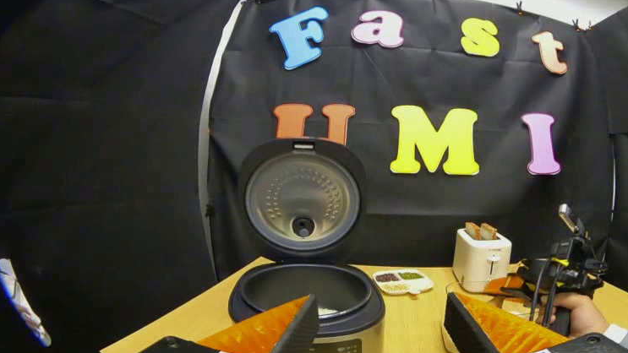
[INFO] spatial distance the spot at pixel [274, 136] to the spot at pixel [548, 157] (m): 1.022
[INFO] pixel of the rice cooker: [346, 323]
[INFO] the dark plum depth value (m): can't see any dark plum
